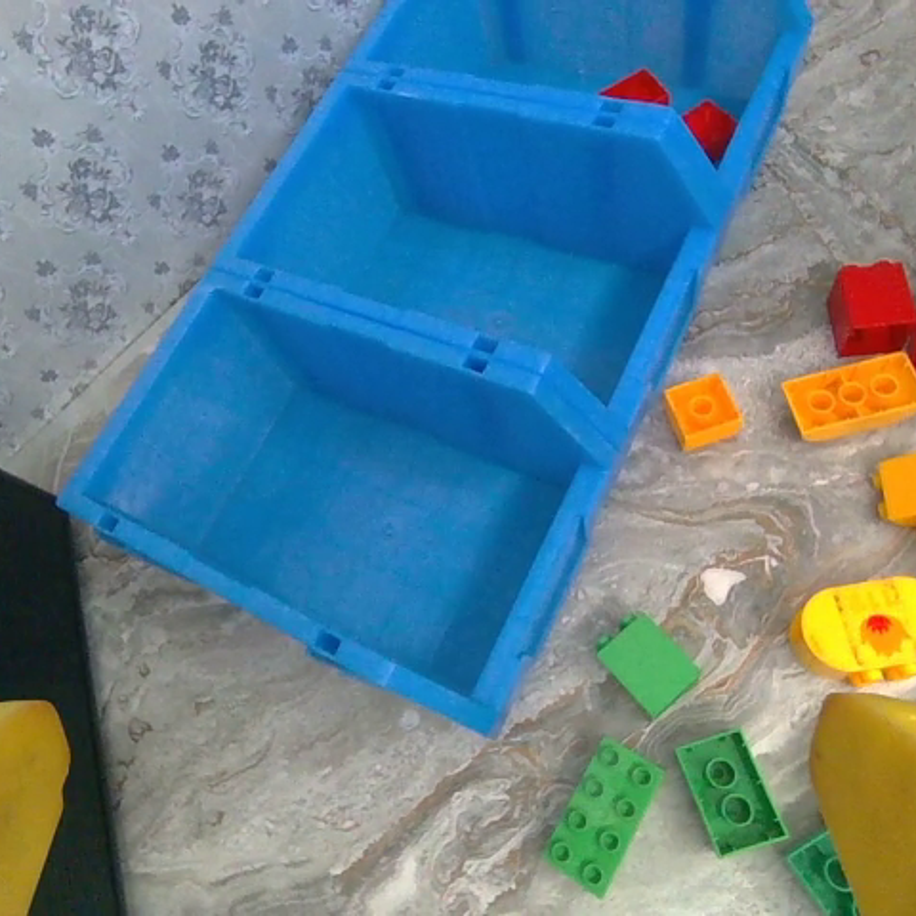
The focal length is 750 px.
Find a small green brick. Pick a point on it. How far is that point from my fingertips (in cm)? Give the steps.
Where the fingertips would meet: pixel (434, 741), depth ~ 9.3 cm
Small green brick: pixel (611, 800), depth ~ 34.8 cm
Forward = object depth - fingertip depth = 34.8 - 9.3 = 25.5 cm
Right of the fingertips ~ 8.7 cm
Down from the fingertips ~ 12.4 cm
Straight-line distance = sqrt(forward**2 + right**2 + down**2) = sqrt(25.5**2 + 8.7**2 + 12.4**2) = 29.7 cm
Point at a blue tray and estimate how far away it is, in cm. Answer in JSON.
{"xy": [369, 439], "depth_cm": 47.5}
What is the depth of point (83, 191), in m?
0.491
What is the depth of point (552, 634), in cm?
40.2
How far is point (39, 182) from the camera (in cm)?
46.8
